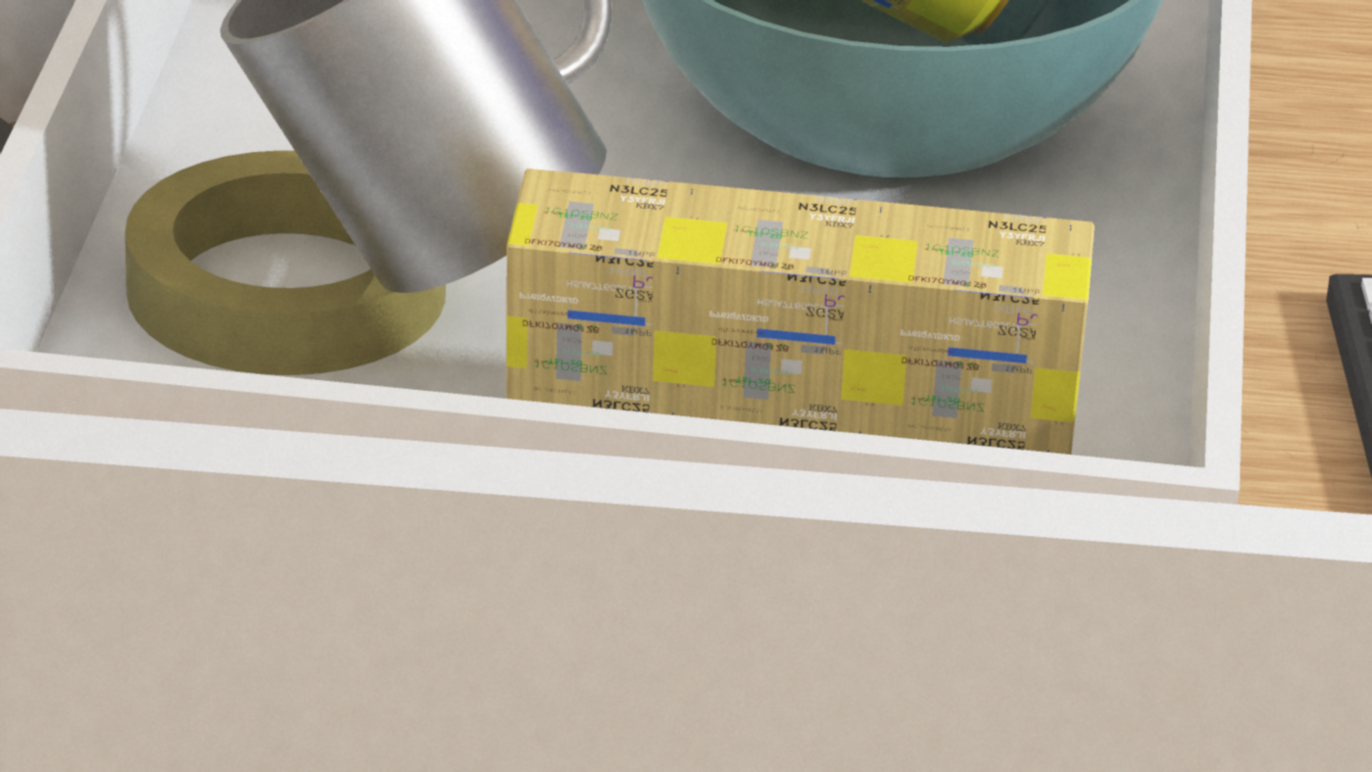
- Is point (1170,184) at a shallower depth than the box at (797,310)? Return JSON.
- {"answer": false}
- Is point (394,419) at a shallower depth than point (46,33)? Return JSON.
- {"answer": true}
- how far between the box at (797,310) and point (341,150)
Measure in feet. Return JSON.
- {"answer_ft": 0.5}
